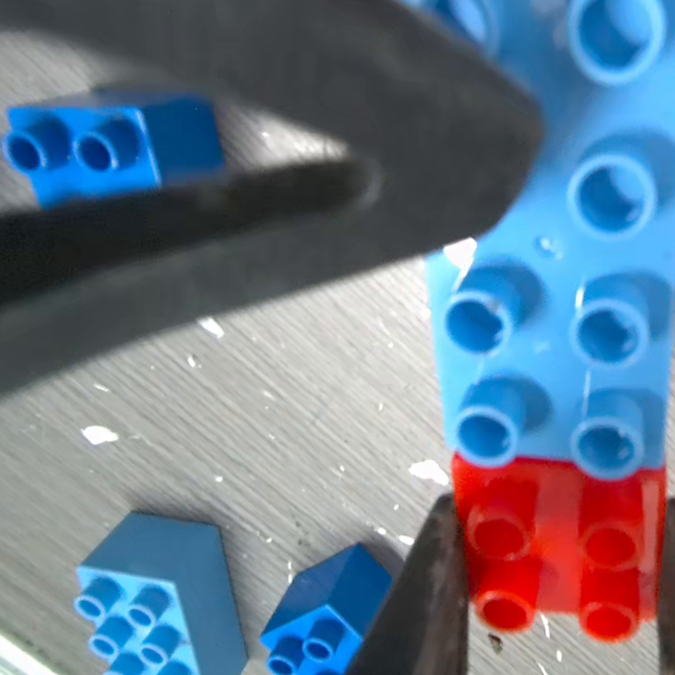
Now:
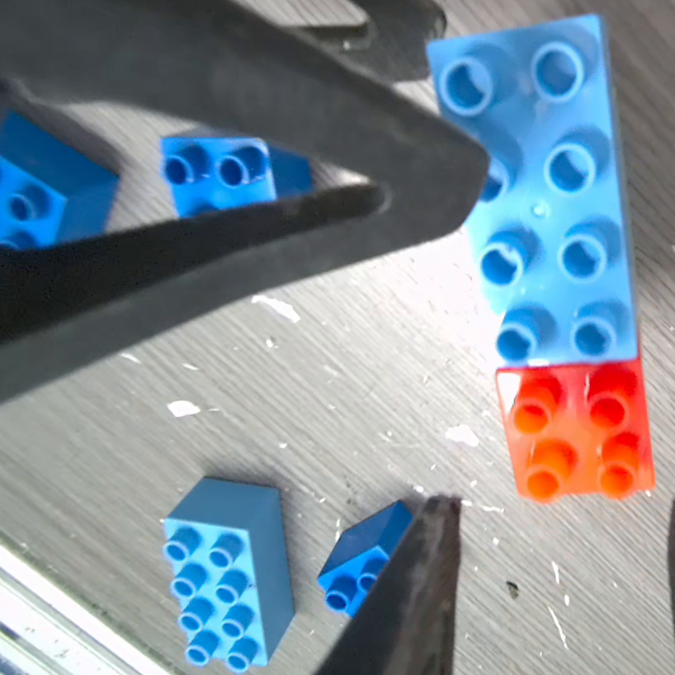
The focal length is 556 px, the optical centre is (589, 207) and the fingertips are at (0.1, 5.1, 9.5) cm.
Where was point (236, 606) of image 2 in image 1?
[168, 665]
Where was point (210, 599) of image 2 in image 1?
[138, 656]
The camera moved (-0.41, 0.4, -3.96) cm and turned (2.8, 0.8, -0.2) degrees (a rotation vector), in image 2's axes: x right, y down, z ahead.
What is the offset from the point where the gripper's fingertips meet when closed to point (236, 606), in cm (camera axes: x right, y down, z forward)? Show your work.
Same point in image 1: (168, 665)
Lens distortion: small
Corrected for the turn = (168, 665) rotated by (-2.8, -0.8, 0.2) degrees = (135, 717)
Shift in y = 717 - 606 = 111 px
Pixels from centre = 717 - 207 = 510 px
Depth = (focal length * move down - pixels from centre * move ahead) / shift = (556 * 0.4 - 510 * (-3.96)) / 111 = (222.4 - (-2019.6)) / 111 = 2242 / 111 = 20.2 cm
Right of the camera ≈ -12.9 cm
Down from the camera ≈ 13.6 cm
From the fingertips = (right, down, depth) - fingertips = (-12.9, 13.6, 20.2) - (0.1, 5.1, 9.5) = (-13.0, 8.5, 10.7) cm
Between the fingers? no
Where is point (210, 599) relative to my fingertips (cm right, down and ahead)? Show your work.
Same point in image 1: (138, 656)
Lens distortion: small
Corrected for the turn = (138, 656) rotated by (-2.8, -0.8, 0.2) degrees = (104, 707)
Shift in y = 707 - 599 = 108 px
Pixels from centre = 707 - 207 = 500 px
Depth = (focal length * move down - pixels from centre * move ahead) / shift = (556 * 0.4 - 500 * (-3.96)) / 108 = (222.4 - (-1980)) / 108 = 2202.4 / 108 = 20.4 cm
Right of the camera ≈ -14.0 cm
Down from the camera ≈ 13.5 cm
From the fingertips = (right, down, depth) - fingertips = (-14.0, 13.5, 20.4) - (0.1, 5.1, 9.5) = (-14.1, 8.4, 10.9) cm
Between the fingers? no
